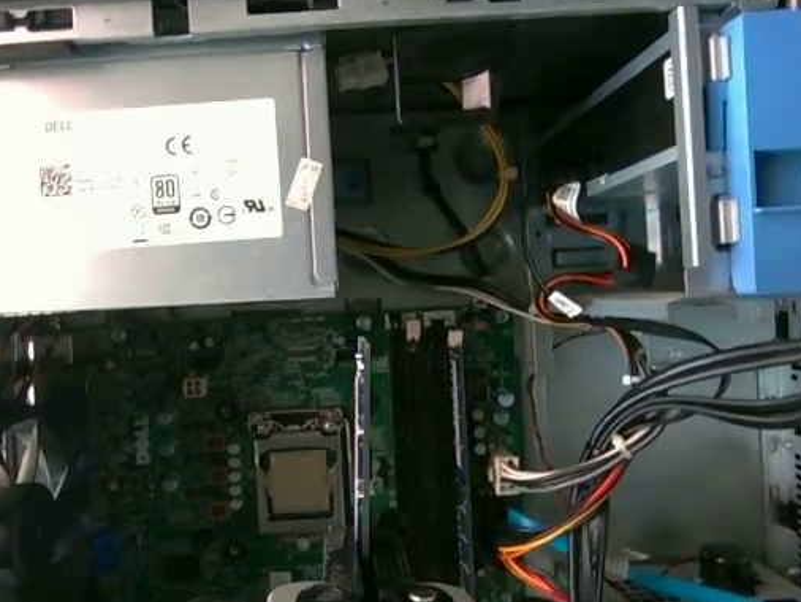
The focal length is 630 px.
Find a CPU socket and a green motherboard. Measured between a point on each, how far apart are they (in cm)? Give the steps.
CPU socket: pixel (299, 444), depth ~ 33.0 cm
Green motherboard: pixel (184, 393), depth ~ 32.4 cm
Difference across the image ~ 6.5 cm
Depth difference = 33.0 - 32.4 = 0.6 cm
Distance = sqrt(difference across the image**2 + depth difference**2) = sqrt(6.5**2 + 0.6**2) = 6.5 cm
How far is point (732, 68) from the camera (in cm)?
18.1
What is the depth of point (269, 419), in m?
0.330
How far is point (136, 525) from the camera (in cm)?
33.6
